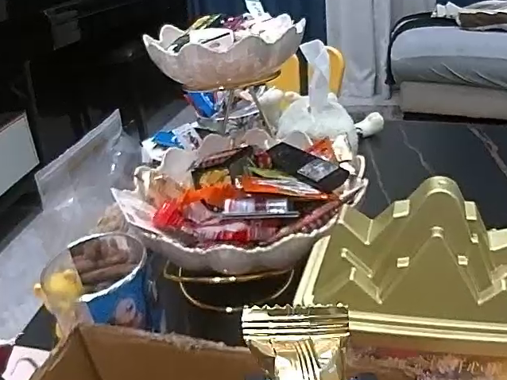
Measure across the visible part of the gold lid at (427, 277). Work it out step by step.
Physical size ≈ 12.9 cm
Opposite edges: (421, 351), (436, 176)
Size in the image = √((436 - 421)² + (351 - 176)²) = 176 px
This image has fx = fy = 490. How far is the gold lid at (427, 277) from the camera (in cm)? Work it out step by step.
Distance = focal length · physical size / size in the image = 490 · 12.9 / 176 = 35.9 cm
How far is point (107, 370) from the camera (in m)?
0.318
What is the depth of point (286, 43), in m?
0.518
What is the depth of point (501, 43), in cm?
164.8
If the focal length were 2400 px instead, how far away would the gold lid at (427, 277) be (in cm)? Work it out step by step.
Distance = focal length · physical size / size in the image = 2400 · 12.9 / 176 = 175.9 cm
